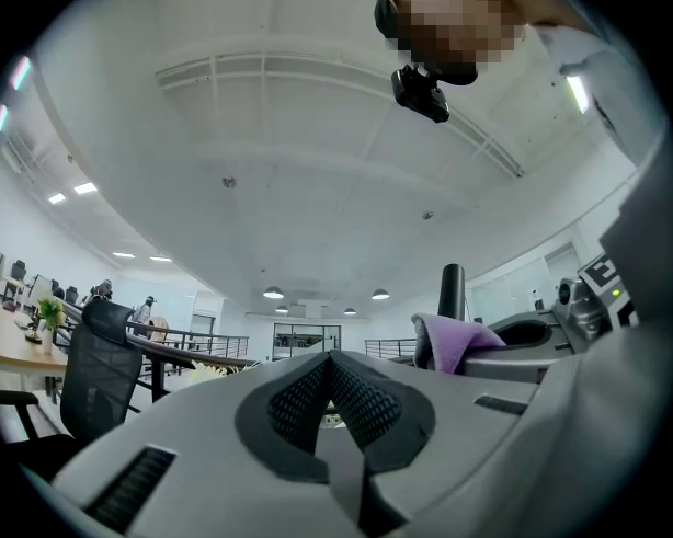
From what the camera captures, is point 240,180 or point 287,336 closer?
point 240,180

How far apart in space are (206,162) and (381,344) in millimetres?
8161

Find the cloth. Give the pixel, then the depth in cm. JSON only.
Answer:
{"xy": [459, 338], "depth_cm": 10.8}

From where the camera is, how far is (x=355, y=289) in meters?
6.824

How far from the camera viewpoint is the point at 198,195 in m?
2.264

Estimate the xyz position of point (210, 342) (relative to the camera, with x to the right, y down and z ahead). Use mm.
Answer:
(-3636, 2150, 3892)

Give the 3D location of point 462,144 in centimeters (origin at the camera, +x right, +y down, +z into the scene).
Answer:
(197.5, -195.3, 186.2)

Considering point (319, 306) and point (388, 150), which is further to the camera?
point (319, 306)

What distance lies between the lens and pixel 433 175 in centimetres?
247.7

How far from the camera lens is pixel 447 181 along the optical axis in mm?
2537

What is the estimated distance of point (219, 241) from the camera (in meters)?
3.339

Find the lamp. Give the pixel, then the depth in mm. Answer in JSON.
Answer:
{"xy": [449, 292], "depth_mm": 248}

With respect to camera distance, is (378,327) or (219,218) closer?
(219,218)

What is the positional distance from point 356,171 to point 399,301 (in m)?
4.982

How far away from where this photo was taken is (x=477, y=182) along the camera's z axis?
8.031 feet

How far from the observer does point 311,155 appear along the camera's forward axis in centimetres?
218.1

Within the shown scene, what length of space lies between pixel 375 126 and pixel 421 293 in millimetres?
4544

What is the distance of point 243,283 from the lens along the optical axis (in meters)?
5.308

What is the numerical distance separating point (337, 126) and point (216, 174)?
212.1cm
